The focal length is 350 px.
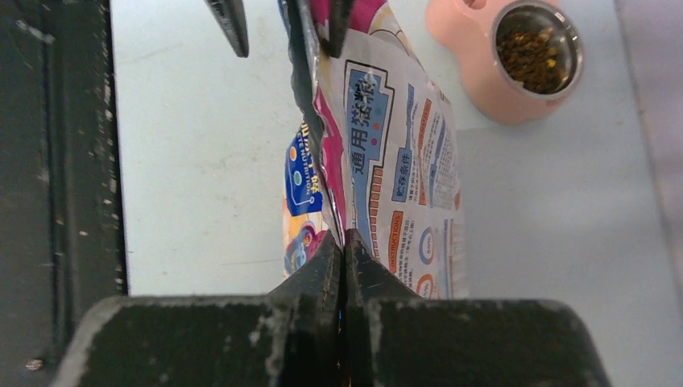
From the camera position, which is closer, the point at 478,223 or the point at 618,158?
the point at 478,223

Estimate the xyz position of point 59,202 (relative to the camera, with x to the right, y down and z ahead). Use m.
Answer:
(-0.294, 0.009, 0.352)

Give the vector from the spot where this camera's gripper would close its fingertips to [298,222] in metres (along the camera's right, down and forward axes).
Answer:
(-0.036, 0.005, 0.126)

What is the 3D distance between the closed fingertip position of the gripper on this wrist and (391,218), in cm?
5.9

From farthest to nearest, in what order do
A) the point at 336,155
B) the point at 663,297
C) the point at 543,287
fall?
the point at 663,297 > the point at 543,287 > the point at 336,155

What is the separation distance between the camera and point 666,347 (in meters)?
0.48

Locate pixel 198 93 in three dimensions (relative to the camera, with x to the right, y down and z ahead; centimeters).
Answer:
(-16.7, -11.6, 39.5)

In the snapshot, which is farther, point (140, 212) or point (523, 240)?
point (523, 240)

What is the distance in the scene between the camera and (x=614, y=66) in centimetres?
52.0

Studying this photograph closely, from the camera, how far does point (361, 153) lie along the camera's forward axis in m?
0.18

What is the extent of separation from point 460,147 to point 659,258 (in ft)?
1.13

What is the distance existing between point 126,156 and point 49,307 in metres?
0.17

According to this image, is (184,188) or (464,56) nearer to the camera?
(184,188)

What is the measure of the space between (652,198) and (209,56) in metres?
0.64

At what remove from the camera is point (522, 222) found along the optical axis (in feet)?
1.50

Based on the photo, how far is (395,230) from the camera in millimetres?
204

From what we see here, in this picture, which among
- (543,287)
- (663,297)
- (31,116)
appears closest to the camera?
(31,116)

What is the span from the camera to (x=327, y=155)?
0.430ft

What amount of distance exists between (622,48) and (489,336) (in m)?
0.69

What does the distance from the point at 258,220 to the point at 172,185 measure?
10.1 centimetres

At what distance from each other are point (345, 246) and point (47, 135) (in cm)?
39.8

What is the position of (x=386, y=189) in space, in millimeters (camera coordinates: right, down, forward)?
(23, -3, 196)

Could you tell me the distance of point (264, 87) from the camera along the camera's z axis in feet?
1.35

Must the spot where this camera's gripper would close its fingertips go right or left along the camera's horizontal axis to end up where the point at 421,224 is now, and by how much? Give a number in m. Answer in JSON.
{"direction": "right", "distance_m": 0.049}

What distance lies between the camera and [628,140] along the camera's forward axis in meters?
0.51

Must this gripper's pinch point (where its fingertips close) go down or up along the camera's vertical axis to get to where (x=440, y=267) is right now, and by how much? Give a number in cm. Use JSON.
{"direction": "down", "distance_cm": 3.5}

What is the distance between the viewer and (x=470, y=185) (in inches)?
17.62
